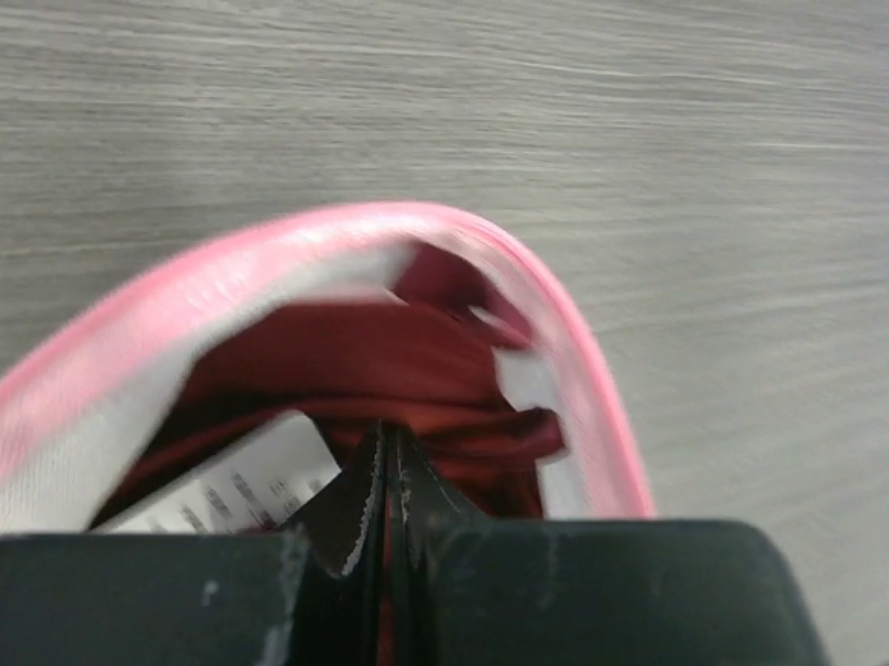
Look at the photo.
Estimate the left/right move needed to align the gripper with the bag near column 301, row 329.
Left: 2.4 cm.
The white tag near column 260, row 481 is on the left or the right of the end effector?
Left.
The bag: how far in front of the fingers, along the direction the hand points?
2.8 cm.
